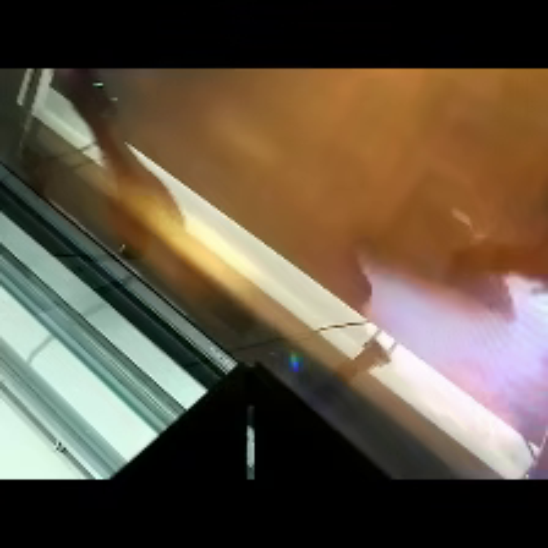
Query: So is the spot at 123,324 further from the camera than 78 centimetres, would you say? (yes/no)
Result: No.
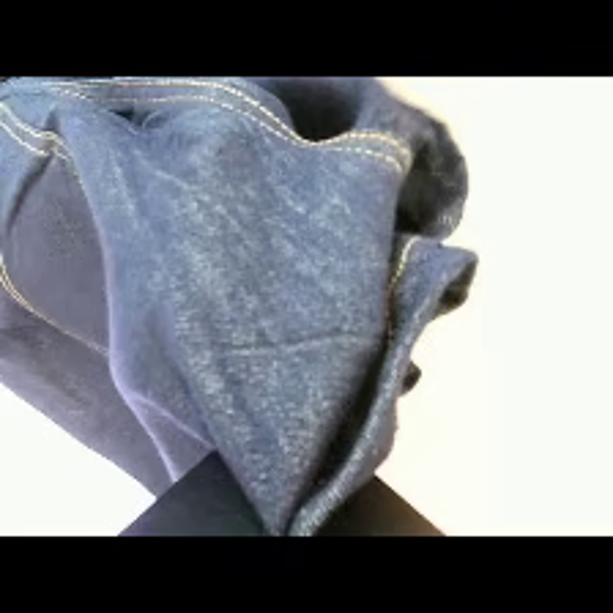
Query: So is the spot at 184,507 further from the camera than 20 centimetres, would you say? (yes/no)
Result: No.
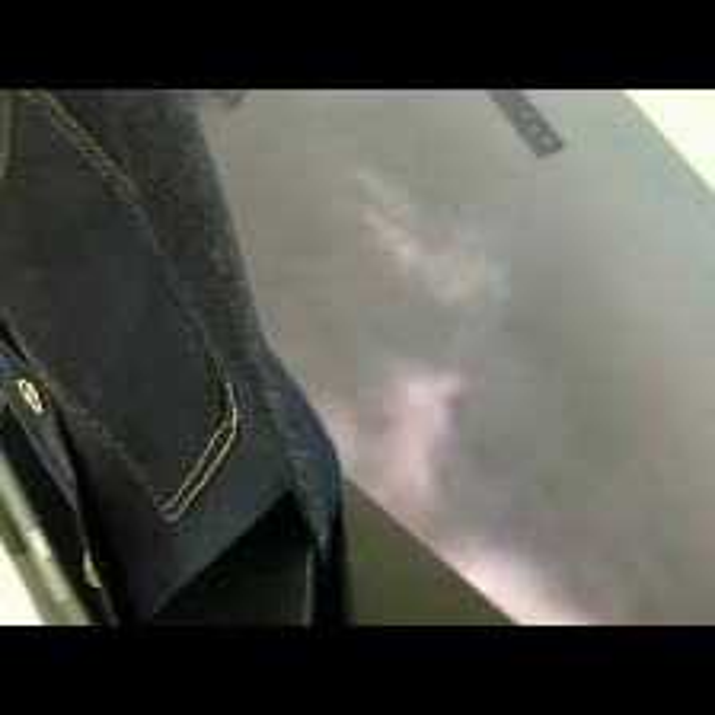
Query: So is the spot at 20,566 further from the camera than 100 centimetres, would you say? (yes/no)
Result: No.
